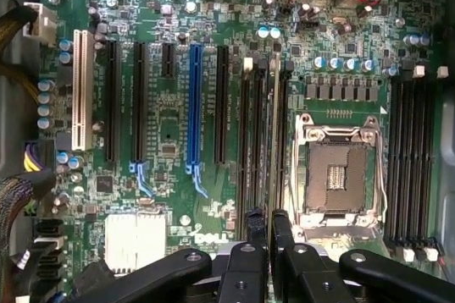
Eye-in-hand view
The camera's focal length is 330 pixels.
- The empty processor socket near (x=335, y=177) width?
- About 4.9 centimetres.
